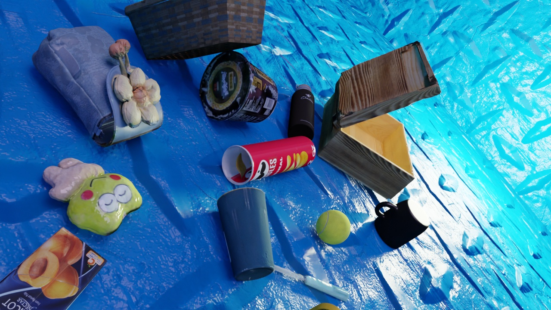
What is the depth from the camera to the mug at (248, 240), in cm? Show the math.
Edges: (238, 188), (258, 278)
Real size across the line of sight ≈ 13.9 cm
Apparent size = sqrt((258 - 238)^2 + (278 - 188)^2) = 92 px
Focal length ≈ 390 px
Depth = focal length * real size / apparent size = 390 * 13.9 / 92 = 58.9 cm
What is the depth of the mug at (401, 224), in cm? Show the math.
Edges: (374, 224), (429, 224)
Real size across the line of sight ≈ 12.8 cm
Apparent size = 429 - 374 = 55 px
Depth = focal length * real size / apparent size = 390 * 12.8 / 55 = 90.8 cm
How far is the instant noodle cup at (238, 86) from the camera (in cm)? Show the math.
Edges: (199, 87), (277, 87)
Real size across the line of sight ≈ 15.6 cm
Apparent size = 277 - 199 = 78 px
Depth = focal length * real size / apparent size = 390 * 15.6 / 78 = 78.0 cm
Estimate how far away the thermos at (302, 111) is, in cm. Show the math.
Edges: (305, 84), (300, 136)
Real size across the line of sight ≈ 13.0 cm
Apparent size = sqrt((305 - 300)^2 + (136 - 84)^2) = 52 px
Depth = focal length * real size / apparent size = 390 * 13.0 / 52 = 97.5 cm
